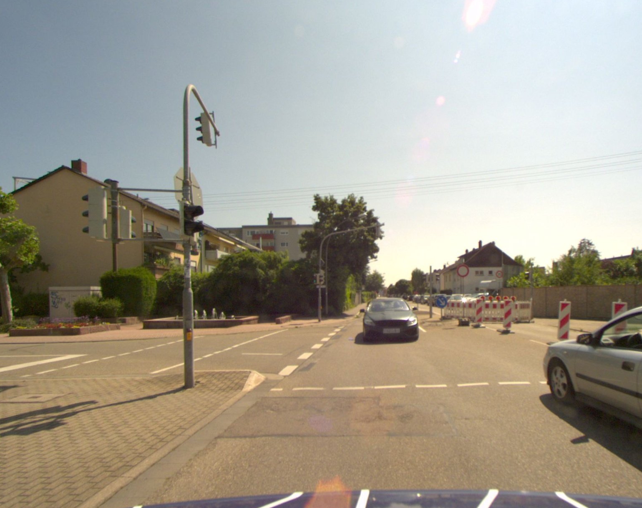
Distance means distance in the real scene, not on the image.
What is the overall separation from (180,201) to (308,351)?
646 cm

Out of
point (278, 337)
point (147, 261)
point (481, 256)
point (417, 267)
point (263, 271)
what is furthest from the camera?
point (417, 267)

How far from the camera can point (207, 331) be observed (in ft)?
65.4

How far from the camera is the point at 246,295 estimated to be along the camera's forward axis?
101 ft

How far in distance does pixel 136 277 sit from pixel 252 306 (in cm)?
814

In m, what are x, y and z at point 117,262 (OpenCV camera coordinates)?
(-14.08, 0.74, 28.77)

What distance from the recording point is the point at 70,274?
110 feet

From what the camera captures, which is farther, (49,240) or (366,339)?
(49,240)

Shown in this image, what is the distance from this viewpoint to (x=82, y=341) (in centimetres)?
1697

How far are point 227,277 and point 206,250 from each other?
59.2 feet

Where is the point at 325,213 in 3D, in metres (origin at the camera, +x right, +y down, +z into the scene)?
(0.61, -3.29, 33.15)

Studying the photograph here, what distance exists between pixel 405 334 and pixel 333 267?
681 inches

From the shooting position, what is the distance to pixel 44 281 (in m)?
33.7

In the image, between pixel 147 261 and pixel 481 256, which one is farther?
pixel 481 256

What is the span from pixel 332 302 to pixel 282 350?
17.9 m

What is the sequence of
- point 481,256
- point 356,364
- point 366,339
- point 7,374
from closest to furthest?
point 356,364, point 7,374, point 366,339, point 481,256

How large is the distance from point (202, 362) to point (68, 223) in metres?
29.3

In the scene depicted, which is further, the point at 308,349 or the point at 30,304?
the point at 30,304

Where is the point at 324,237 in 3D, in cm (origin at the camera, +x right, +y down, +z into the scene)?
(45, -118, 3035)

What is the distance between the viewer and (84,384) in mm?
8176

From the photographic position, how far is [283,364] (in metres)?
9.60

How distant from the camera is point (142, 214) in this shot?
112 feet

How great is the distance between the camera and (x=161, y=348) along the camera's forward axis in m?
14.1
